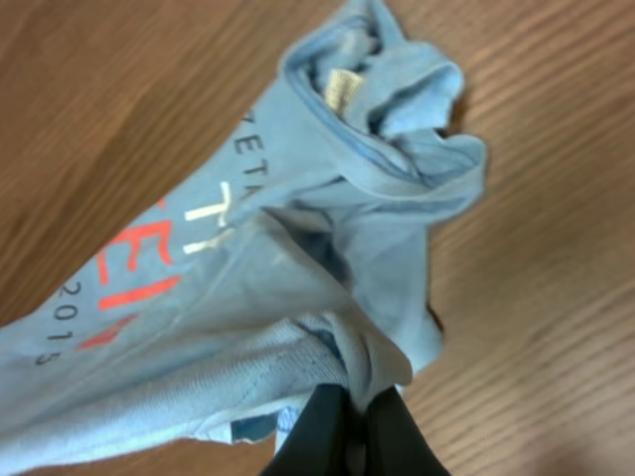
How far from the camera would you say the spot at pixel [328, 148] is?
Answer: Around 264 millimeters.
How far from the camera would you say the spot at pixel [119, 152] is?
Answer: Around 333 millimeters.
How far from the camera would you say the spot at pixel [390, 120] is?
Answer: Around 252 millimeters.
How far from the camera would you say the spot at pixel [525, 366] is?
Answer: Around 269 millimeters.
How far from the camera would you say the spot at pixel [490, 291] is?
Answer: Around 267 millimeters.
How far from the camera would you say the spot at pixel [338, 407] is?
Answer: Around 73 millimeters.
